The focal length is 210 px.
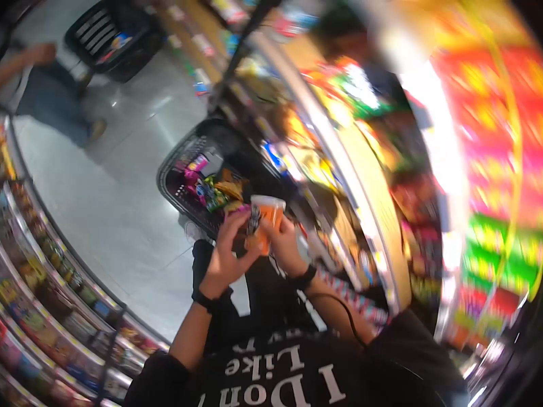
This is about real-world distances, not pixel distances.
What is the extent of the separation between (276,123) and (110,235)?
4.398 feet

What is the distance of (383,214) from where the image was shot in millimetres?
553

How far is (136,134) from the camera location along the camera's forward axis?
3.313ft

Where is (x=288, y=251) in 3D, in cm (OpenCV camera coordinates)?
(3.4, 9.3, 39.9)

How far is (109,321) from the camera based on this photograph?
2.789 ft

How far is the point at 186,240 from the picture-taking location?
3.789 ft

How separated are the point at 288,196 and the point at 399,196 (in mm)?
584

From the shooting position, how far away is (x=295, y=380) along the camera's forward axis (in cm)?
18.9

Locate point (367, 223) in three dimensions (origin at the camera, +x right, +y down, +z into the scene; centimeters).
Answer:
(27.4, 5.4, 54.6)

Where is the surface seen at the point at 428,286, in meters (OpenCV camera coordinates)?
(0.618, 0.313, 0.595)

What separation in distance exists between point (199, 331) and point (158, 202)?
3.211 feet

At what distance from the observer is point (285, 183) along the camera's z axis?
38.03 inches

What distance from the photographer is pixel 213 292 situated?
1.174ft

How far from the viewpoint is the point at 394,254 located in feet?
2.00

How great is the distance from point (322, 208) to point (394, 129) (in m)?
0.46

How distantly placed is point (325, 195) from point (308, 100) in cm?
44.3

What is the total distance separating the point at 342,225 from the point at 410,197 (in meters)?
0.37

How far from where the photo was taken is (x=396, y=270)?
62.7cm
